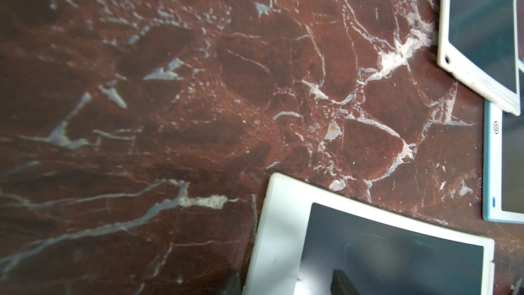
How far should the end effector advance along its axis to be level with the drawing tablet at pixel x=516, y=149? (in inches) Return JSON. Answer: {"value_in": 6.3}
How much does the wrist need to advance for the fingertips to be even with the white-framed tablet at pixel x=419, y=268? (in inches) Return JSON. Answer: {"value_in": 1.7}
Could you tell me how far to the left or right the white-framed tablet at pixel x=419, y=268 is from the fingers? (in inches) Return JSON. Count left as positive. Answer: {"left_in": -4.1}
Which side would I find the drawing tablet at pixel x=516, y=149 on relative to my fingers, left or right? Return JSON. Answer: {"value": "right"}
